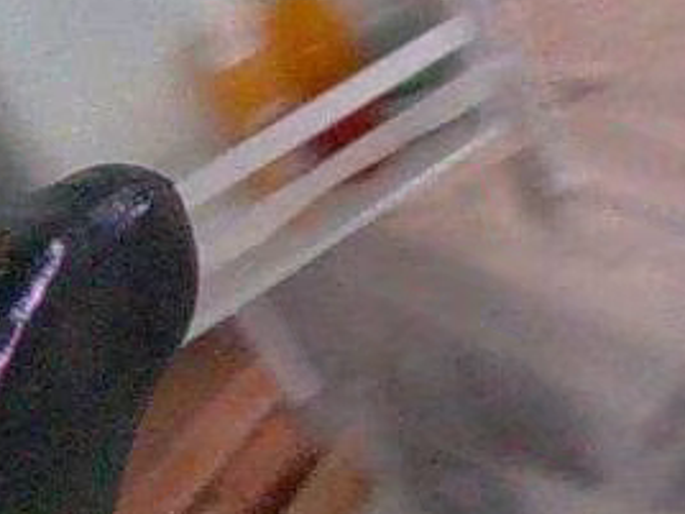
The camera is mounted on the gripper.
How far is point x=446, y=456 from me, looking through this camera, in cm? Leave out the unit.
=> 99.9
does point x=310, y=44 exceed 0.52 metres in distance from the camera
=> Yes
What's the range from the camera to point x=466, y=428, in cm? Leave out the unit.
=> 101.3
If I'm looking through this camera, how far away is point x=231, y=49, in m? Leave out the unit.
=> 0.749
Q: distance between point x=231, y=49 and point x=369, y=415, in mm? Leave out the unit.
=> 449
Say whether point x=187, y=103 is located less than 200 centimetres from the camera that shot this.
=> Yes
